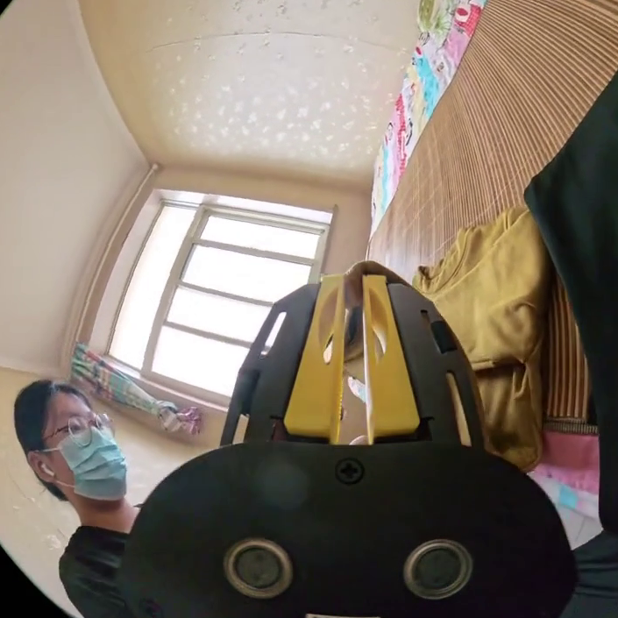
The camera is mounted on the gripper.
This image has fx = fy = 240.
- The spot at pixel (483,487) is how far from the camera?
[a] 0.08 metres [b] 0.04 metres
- b
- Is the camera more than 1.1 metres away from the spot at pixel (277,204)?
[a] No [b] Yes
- b
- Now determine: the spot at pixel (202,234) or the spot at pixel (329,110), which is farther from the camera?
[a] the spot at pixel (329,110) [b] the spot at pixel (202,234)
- b
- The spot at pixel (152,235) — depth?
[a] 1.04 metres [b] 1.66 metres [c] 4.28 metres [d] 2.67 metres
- d
